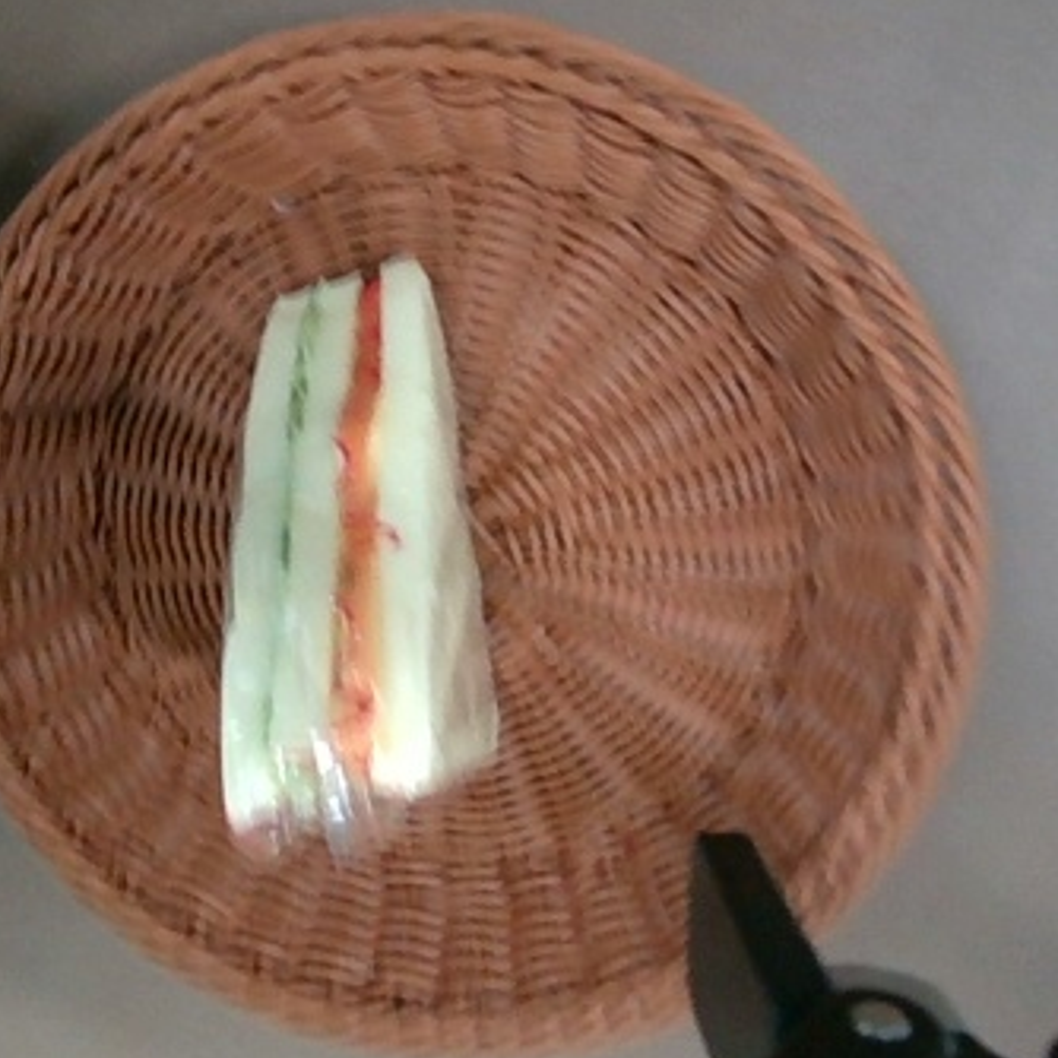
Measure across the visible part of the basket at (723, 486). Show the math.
Real size: about 29.2 cm
Edge pixels: (8, 805), (889, 260)
Apparent size = sqrt((889 - 8)^2 + (805 - 260)^2) = 1036 px
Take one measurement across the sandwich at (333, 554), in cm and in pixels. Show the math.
Real size: about 6.0 cm
Edge pixels: (232, 554), (473, 554)
Apparent size = 473 - 232 = 241 px
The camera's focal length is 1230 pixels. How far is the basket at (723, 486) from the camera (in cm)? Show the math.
Distance = focal length * real size / apparent size = 1230 * 29.2 / 1036 = 34.7 cm
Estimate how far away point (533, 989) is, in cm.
36.3
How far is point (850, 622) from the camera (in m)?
0.343
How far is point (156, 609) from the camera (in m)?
0.391
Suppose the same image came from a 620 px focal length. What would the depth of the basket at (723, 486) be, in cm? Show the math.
Distance = focal length * real size / apparent size = 620 * 29.2 / 1036 = 17.5 cm
